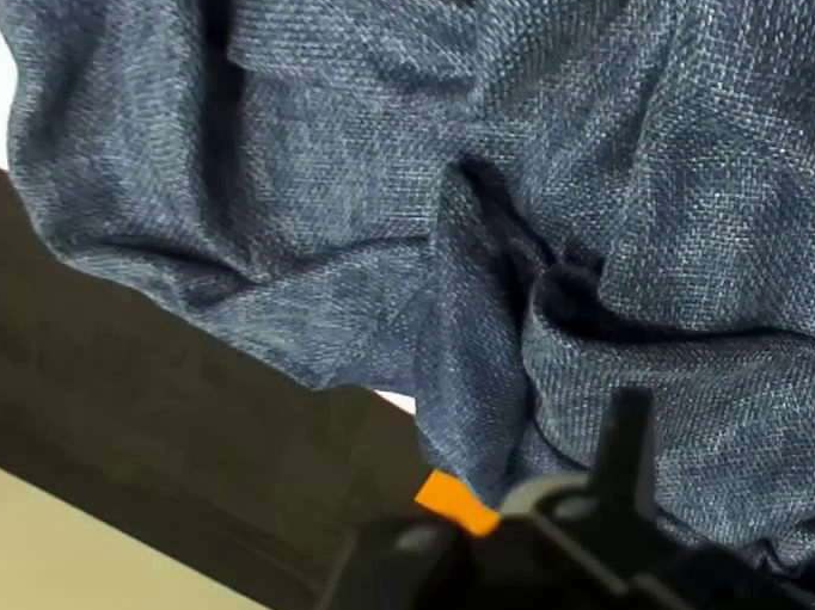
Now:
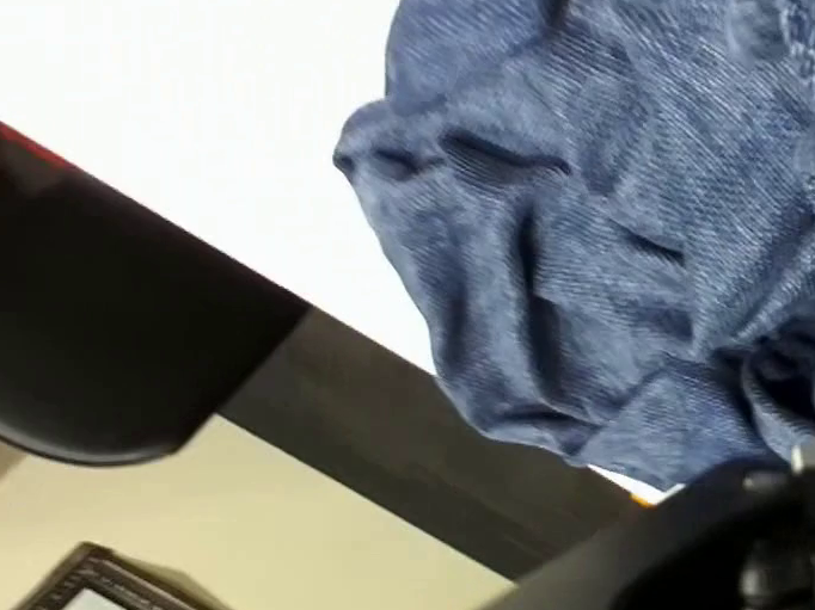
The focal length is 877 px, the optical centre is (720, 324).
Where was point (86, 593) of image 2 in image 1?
out of view
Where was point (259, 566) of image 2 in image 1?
out of view
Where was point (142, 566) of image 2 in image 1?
out of view
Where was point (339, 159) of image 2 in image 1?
out of view
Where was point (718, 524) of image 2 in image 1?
on the gripper
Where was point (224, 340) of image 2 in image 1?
out of view
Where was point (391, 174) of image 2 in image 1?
out of view
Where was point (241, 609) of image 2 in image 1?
out of view
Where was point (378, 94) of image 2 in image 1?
out of view
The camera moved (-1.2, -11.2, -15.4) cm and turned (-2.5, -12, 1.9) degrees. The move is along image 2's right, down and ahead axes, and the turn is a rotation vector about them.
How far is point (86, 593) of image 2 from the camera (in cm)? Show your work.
Same point in image 1: out of view, so can't triangulate
Estimated depth: about 197.6 cm
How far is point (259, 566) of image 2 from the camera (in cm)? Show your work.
Same point in image 1: out of view, so can't triangulate
Estimated depth: about 219.0 cm
